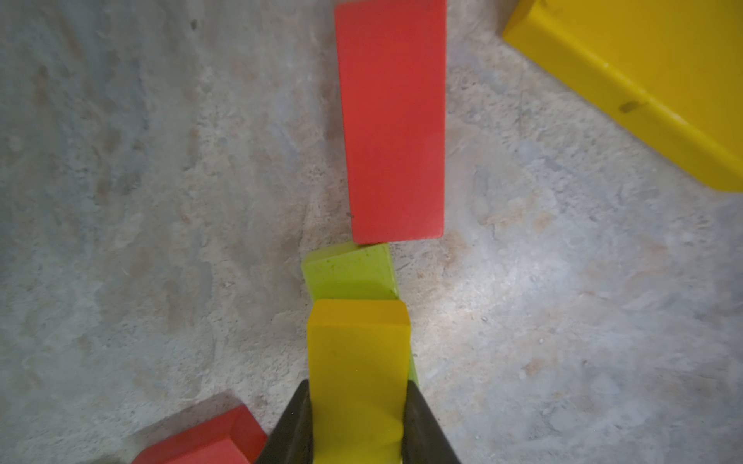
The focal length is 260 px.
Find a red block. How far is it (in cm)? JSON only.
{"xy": [390, 34], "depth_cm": 6.9}
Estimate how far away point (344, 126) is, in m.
0.075
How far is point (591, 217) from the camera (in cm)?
9.0
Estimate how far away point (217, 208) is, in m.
0.091
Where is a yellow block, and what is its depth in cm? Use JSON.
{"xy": [651, 58], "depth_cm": 7.0}
